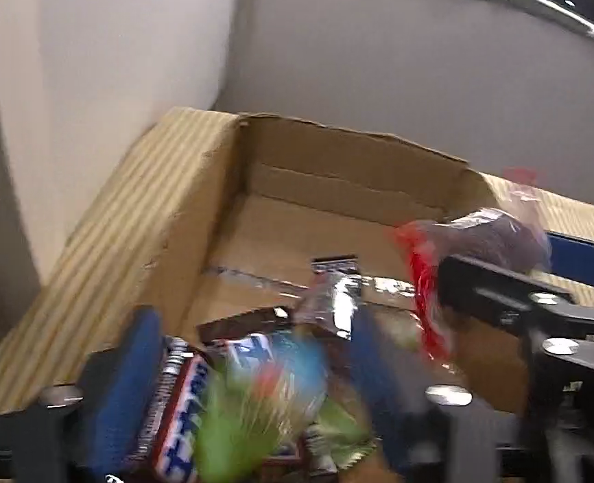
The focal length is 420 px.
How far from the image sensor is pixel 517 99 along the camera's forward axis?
740 millimetres

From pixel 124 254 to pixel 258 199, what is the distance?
96 mm

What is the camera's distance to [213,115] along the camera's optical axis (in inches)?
14.55

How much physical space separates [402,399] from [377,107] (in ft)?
2.510

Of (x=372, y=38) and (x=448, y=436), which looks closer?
(x=448, y=436)

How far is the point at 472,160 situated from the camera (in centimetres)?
84.2

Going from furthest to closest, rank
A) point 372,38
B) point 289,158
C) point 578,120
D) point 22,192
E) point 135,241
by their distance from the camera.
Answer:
point 578,120 → point 372,38 → point 289,158 → point 135,241 → point 22,192

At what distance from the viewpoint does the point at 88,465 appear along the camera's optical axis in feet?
0.200

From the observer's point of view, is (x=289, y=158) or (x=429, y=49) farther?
(x=429, y=49)

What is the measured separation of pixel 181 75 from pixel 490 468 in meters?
0.459

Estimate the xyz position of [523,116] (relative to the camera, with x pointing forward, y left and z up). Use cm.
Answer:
(76.5, -47.9, 24.6)

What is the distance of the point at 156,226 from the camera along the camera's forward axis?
0.838ft

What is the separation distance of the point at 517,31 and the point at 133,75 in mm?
705

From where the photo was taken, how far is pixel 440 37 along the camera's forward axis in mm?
675

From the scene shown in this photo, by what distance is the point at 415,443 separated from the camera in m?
0.073

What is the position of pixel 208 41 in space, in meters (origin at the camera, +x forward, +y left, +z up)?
(0.509, 0.115, 0.265)

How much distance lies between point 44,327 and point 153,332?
0.380ft

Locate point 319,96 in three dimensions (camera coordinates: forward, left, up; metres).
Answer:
(0.769, -0.047, 0.273)

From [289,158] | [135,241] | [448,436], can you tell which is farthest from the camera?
[289,158]

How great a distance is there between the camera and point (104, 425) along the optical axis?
0.070 m

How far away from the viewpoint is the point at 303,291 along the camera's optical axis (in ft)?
0.763

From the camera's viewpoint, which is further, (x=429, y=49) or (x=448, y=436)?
(x=429, y=49)

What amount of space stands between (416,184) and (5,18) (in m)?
0.252
